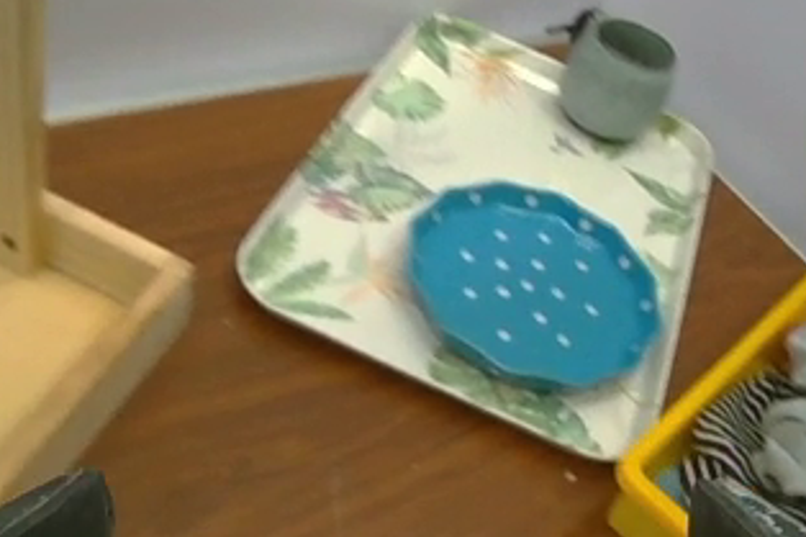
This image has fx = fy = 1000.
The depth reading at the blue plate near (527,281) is 74.3 cm.
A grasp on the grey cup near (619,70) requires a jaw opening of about 9.3 cm.
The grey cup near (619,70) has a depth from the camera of 85.7 cm.
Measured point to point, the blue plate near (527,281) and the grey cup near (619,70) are 23.6 cm apart.
